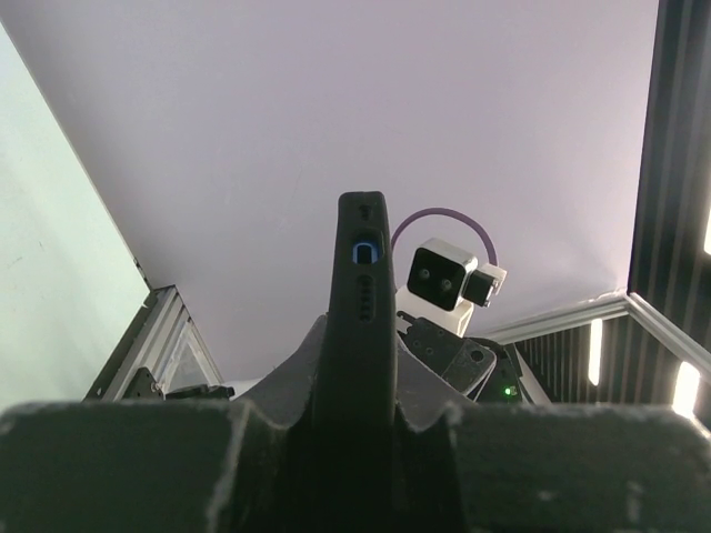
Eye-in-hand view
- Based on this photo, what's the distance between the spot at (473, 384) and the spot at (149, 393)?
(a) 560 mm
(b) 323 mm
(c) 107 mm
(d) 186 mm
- a
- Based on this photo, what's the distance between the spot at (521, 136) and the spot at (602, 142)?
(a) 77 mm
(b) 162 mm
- b
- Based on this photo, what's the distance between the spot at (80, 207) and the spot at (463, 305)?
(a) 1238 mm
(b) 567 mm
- b
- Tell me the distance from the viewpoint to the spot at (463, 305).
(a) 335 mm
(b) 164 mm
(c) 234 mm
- a
